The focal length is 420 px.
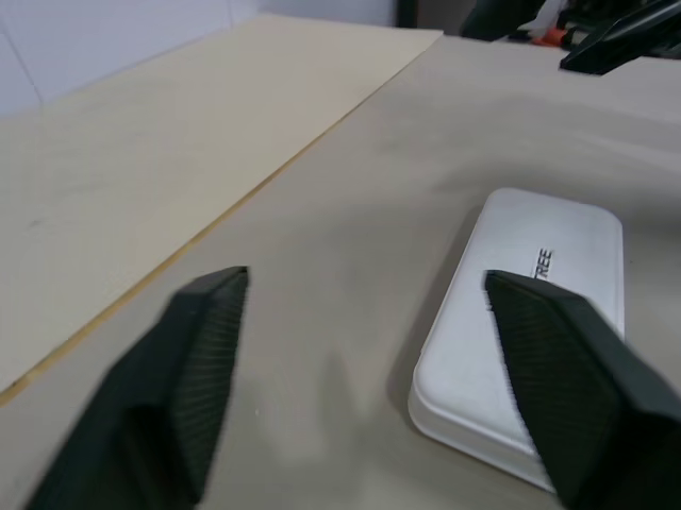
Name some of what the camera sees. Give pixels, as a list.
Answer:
- case (468, 337)

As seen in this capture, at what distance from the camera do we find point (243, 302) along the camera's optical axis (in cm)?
9.9

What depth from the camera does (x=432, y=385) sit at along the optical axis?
189 mm

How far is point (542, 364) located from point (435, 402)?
0.118 meters

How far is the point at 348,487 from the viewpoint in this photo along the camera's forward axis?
0.585ft

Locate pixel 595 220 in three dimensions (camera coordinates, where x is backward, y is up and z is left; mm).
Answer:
(-286, 26, -176)

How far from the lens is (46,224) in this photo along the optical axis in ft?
1.139

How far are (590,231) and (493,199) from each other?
66 mm

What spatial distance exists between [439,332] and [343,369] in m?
0.054

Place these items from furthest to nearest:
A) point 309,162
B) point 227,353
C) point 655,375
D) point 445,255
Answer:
1. point 309,162
2. point 445,255
3. point 227,353
4. point 655,375

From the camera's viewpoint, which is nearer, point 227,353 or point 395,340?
point 227,353

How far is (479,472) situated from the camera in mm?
178

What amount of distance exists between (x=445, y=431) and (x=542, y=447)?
11.7 cm

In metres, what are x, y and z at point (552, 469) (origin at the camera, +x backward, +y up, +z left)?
(-0.072, -0.037, -0.037)

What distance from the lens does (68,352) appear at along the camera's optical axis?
9.57 inches

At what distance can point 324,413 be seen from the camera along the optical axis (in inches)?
8.05

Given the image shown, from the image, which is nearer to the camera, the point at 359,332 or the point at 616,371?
the point at 616,371

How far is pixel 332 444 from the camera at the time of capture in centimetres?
19.4
